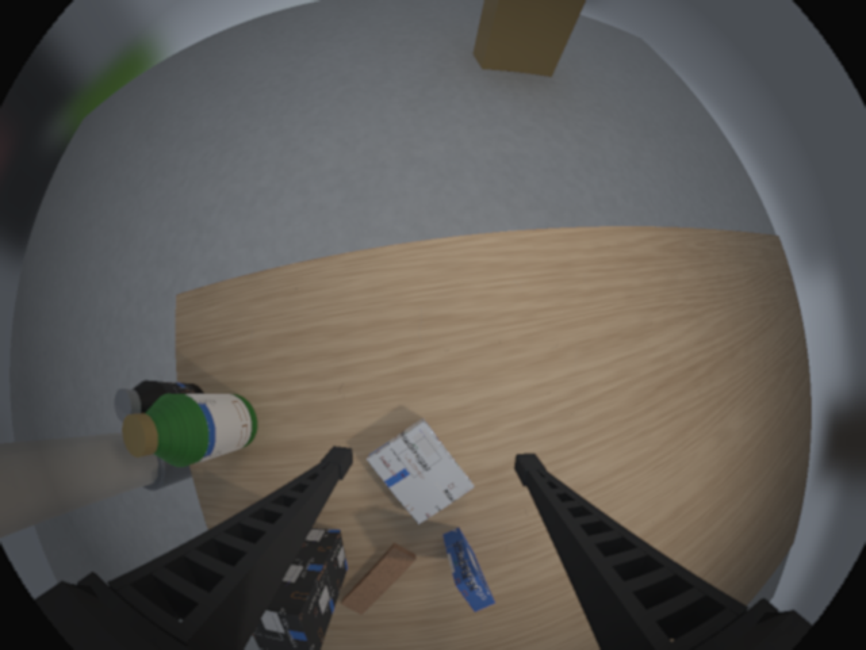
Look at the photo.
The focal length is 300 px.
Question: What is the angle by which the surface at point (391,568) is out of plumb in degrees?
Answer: 90°

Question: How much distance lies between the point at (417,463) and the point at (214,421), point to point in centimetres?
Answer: 18.1 cm

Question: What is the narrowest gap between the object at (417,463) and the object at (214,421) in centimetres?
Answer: 12.4 cm

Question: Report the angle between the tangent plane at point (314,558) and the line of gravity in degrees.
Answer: 0°

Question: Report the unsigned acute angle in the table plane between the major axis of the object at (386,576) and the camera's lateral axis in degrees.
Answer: 55°

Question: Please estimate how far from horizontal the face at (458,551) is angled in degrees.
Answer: 90°

